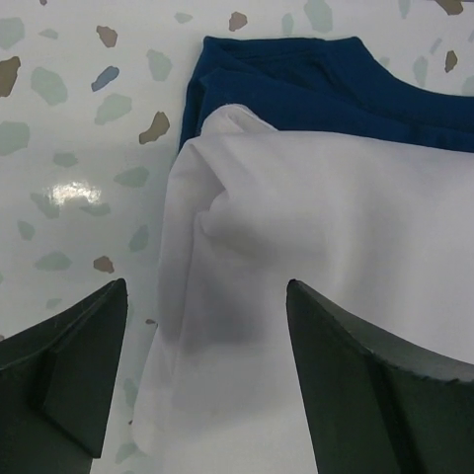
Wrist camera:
**What's the approach-axis offset to the white cloth located at x=400, y=231 from the fingertips?
[A] 3.5 cm
[B] 2.2 cm**
[A] 3.5 cm

**Exercise: find the lateral displacement from the fingertips to the white cloth located at x=400, y=231.
[A] left: 8.9 cm
[B] right: 8.9 cm**
[B] right: 8.9 cm

